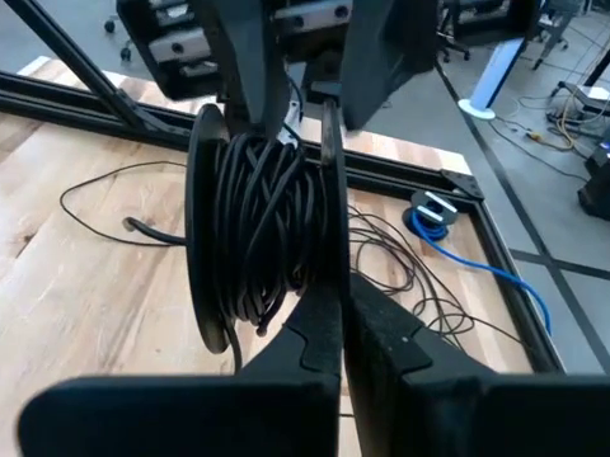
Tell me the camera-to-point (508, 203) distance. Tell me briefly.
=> The estimated depth of point (508, 203) from the camera is 2.256 metres.
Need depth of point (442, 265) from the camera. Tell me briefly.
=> Point (442, 265) is at a depth of 0.526 metres.
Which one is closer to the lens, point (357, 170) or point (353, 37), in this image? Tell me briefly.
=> Of point (357, 170) and point (353, 37), the one in front from the camera's view is point (353, 37).
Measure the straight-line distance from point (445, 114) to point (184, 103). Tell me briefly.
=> Taking depth into account, point (445, 114) and point (184, 103) are 2.691 metres apart.
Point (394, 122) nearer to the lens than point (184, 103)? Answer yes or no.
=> No
